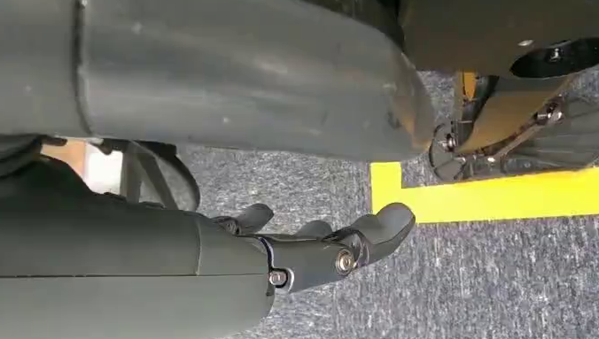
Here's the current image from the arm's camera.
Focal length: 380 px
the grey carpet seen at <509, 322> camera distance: 0.541 m
